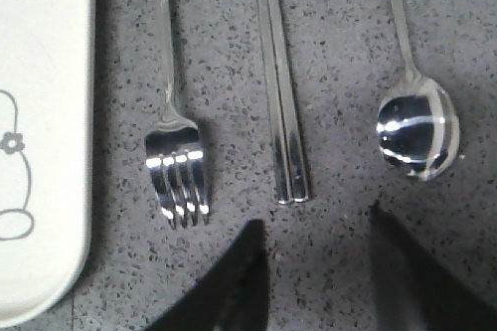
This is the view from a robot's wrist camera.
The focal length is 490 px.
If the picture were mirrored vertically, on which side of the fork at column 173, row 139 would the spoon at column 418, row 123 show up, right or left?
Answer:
Right.
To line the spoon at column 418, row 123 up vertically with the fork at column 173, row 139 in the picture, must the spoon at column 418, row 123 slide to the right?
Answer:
No.
